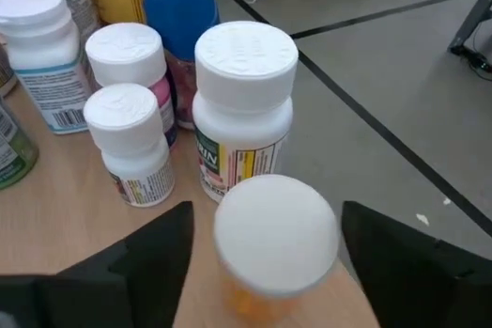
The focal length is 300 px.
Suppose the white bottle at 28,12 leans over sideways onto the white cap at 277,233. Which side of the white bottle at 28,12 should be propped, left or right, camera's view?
right
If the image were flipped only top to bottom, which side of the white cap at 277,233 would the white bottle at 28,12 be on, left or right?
left
